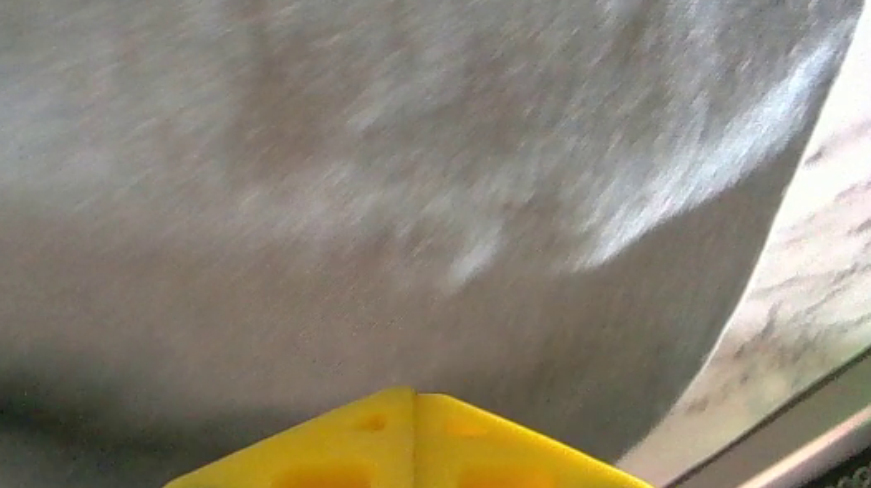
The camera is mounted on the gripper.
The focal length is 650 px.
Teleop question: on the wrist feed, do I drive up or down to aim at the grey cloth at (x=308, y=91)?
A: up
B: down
A
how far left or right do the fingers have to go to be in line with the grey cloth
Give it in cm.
Left: 1.5 cm
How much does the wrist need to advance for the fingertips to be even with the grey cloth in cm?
1.7 cm
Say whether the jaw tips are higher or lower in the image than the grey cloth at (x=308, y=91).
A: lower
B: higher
A
